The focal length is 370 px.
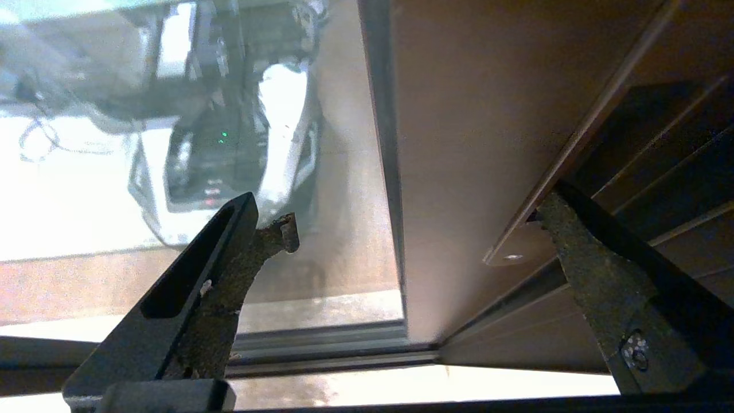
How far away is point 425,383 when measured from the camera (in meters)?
1.031

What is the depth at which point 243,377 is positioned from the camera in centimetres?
108.9
